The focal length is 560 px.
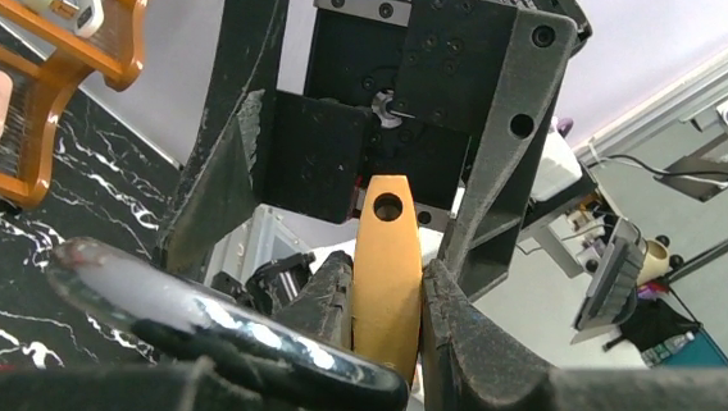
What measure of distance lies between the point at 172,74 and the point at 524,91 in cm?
63.9

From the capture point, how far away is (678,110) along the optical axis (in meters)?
0.760

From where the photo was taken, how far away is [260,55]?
0.197 m

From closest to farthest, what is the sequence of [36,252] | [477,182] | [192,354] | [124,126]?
[192,354] < [477,182] < [36,252] < [124,126]

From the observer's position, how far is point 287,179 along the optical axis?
23.5 centimetres

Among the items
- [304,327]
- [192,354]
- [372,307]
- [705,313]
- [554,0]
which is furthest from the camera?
[705,313]

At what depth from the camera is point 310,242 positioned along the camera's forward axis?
0.918 metres

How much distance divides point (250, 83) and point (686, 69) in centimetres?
77.6

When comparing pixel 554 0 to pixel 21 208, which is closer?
pixel 554 0

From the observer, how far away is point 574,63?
2.451 ft

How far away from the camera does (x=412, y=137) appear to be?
0.228 m

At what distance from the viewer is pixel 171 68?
72.5 centimetres

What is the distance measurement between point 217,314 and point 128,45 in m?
0.501

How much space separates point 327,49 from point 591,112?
67.1 centimetres

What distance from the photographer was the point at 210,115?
188 mm

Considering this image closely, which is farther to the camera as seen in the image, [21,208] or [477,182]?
[21,208]

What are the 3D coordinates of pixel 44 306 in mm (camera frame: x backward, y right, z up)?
(-488, -273, -87)

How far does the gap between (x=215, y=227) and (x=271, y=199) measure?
1.98 inches

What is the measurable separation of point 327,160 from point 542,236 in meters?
0.741

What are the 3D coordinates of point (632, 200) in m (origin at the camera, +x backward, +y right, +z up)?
(-3.183, 1.593, 0.030)

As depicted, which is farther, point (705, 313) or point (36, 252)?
point (705, 313)

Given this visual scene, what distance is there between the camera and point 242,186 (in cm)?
20.7

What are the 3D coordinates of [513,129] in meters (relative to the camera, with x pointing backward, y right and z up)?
(-0.188, 0.052, 0.026)
